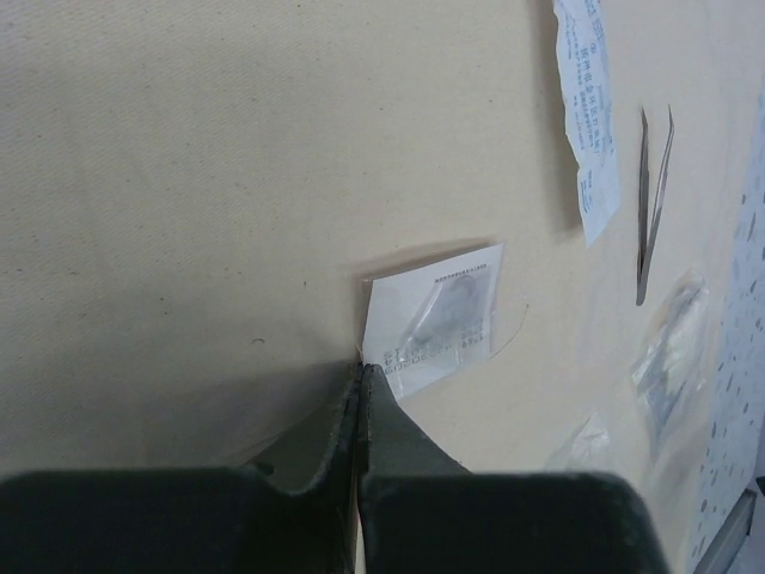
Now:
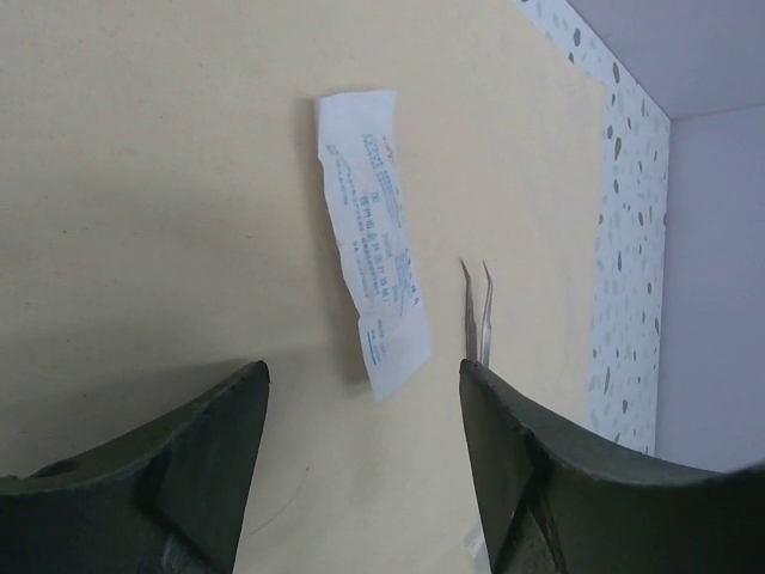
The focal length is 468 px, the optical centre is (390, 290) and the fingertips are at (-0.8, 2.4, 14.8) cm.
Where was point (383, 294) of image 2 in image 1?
[595, 145]
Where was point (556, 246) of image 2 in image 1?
[724, 85]
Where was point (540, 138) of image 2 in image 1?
out of view
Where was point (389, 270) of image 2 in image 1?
[600, 122]
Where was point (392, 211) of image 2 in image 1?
[604, 61]
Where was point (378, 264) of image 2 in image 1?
[593, 117]
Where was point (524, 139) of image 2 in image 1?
out of view
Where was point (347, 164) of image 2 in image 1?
[572, 16]
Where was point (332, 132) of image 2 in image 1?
out of view
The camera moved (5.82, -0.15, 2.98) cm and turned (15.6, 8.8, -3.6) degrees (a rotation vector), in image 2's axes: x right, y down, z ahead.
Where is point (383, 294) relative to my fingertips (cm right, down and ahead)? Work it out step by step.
Same point in image 1: (595, 145)
Lens distortion: small
With the camera's turn undone = (595, 145) rotated by (-15.6, -8.8, 3.6) degrees = (512, 291)
Shift in x = 512 - 383 = 129 px
Pixels from centre = 512 - 390 = 122 px
Depth = (focal length * move right - pixels from centre * move ahead) / shift = (468 * 5.82 - 122 * 2.98) / 129 = (2723.76 - 363.56) / 129 = 2360.2 / 129 = 18.3 cm
Right of the camera = (x - centre x) * depth / focal length = (383 - 390) * 18.3 / 468 = -0.3 cm
Down from the camera = (y - centre y) * depth / focal length = (294 - 290) * 18.3 / 468 = 0.2 cm
Offset = (right, down, depth) - fingertips = (-0.3, 0.2, 18.3) - (-0.8, 2.4, 14.8) = (0.5, -2.2, 3.5) cm
Is that point where the fingertips would close? no
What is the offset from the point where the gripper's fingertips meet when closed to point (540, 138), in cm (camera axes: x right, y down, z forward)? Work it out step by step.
Same point in image 1: out of view, so can't triangulate
Depth by eye ≈ 30.7 cm
Right of the camera ≈ 10.0 cm
Down from the camera ≈ -10.1 cm
Offset = (right, down, depth) - fingertips = (10.0, -10.1, 30.7) - (-0.8, 2.4, 14.8) = (10.8, -12.5, 15.9) cm
Is that point where the fingertips would close? no
